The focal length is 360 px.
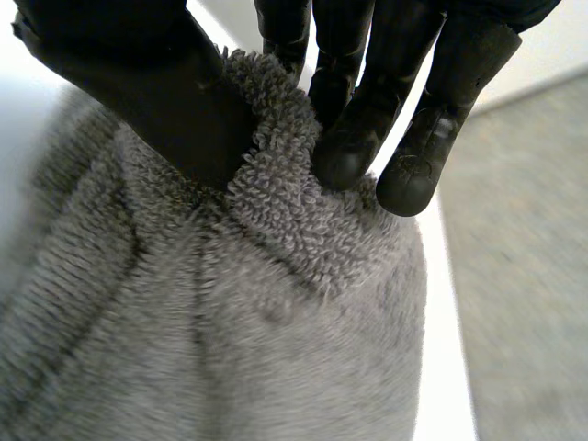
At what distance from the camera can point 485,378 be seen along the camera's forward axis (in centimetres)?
59.1

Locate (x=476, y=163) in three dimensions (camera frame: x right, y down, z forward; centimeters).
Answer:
(40.0, -11.5, 77.6)

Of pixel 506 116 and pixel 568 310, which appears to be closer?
pixel 568 310

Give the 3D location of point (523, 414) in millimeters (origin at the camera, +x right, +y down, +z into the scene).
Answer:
(351, 298, 542)

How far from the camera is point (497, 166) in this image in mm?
743

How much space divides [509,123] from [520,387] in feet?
1.720

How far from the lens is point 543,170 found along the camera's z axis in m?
0.683

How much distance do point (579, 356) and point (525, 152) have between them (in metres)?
0.388

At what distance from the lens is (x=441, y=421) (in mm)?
440

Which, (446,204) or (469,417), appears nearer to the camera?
(469,417)

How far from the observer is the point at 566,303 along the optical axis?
56.9cm

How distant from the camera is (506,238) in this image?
26.34 inches

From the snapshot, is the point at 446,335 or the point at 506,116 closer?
the point at 446,335

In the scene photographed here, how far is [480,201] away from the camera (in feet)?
2.399

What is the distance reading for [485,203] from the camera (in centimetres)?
72.5

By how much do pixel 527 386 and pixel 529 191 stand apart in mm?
347

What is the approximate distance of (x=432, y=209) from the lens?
707 mm

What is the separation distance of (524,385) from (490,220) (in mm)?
296

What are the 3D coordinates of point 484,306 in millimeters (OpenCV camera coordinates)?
(345, 159, 641)

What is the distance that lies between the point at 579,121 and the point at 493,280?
0.351 meters

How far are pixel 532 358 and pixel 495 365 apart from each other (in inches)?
2.15
